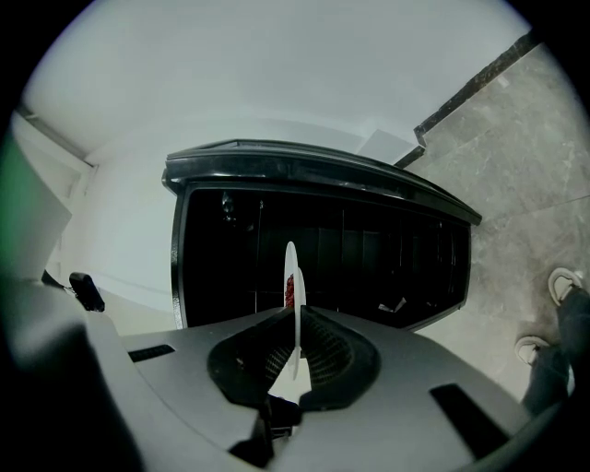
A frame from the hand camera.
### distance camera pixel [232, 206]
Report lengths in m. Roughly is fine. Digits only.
0.29

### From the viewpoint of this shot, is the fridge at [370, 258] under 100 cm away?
Yes

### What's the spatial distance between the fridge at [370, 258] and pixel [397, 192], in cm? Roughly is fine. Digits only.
42

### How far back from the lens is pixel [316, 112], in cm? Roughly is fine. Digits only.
58

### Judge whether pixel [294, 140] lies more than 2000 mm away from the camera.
No

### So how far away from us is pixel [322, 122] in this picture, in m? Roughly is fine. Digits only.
0.62

